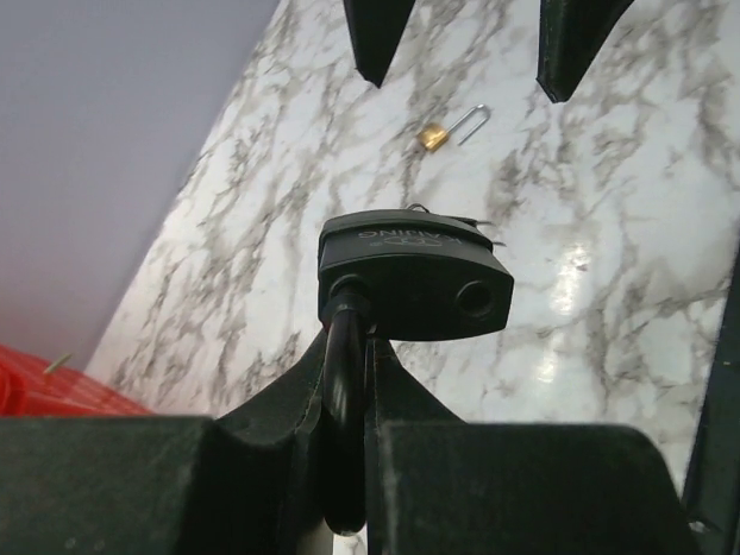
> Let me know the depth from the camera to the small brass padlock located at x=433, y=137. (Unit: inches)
21.1 in
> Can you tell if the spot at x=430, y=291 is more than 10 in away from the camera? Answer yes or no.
no
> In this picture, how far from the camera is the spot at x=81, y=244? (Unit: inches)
25.1 in
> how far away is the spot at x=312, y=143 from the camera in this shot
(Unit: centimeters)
63.7 cm
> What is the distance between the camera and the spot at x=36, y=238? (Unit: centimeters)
59.0 cm
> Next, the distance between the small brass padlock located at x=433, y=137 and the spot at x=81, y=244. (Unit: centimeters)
49.2 cm
